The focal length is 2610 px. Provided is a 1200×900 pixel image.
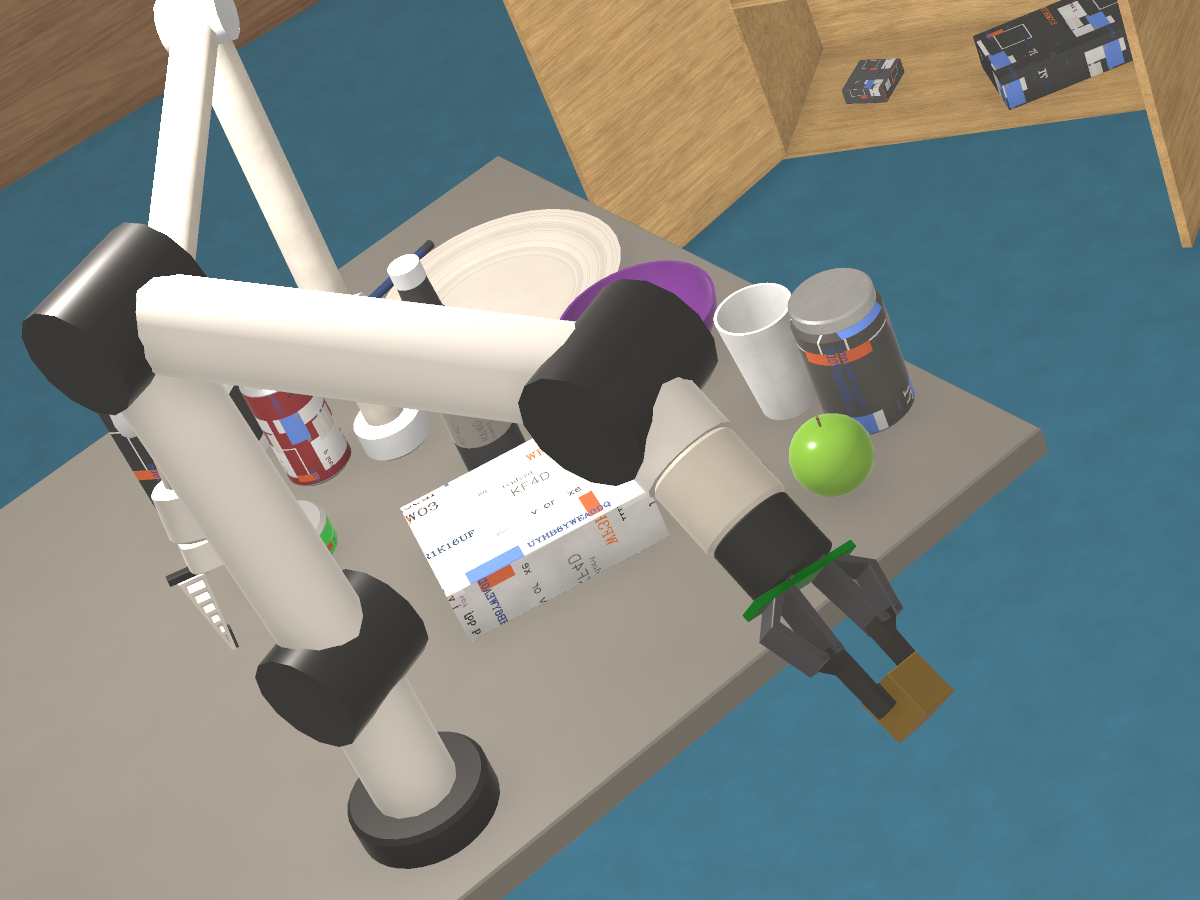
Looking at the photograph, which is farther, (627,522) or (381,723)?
(627,522)

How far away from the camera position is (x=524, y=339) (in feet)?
5.487

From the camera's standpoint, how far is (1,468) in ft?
13.781

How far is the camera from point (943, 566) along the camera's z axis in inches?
128.24

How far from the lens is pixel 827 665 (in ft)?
5.247

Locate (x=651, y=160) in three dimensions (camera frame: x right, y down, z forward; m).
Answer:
(0.077, -0.434, 3.903)

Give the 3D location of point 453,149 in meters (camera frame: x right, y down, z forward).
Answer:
(-0.252, -0.516, 4.474)

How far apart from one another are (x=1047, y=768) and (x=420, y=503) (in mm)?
971

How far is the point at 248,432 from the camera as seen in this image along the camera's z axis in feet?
6.108

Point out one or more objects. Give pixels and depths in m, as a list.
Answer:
- box [526,534]: 2.225 m
- jar [850,348]: 2.192 m

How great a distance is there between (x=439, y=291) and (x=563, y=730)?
2.254ft

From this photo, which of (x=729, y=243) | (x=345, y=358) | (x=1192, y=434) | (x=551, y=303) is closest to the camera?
(x=345, y=358)

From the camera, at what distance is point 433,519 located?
2.287 m

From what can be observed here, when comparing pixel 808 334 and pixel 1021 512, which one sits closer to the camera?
pixel 808 334

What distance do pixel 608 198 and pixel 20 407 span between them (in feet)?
3.668

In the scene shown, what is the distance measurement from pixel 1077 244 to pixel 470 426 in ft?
5.074

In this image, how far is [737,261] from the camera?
154.37 inches

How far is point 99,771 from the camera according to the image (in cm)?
227.4
